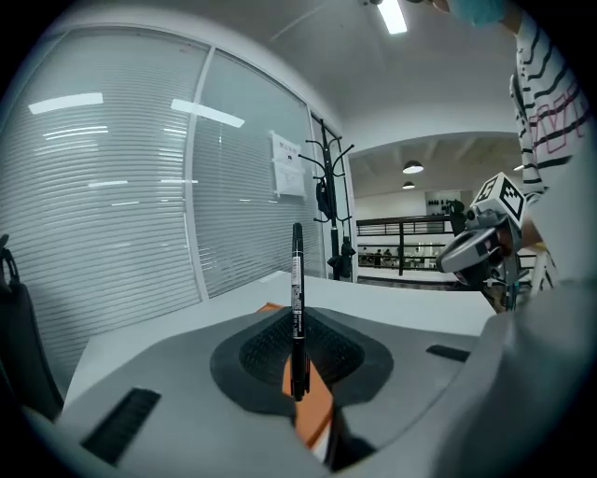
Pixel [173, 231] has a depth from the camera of 1.5 feet.
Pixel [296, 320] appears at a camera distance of 0.3 feet.
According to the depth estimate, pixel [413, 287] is 5.7 feet from the camera.
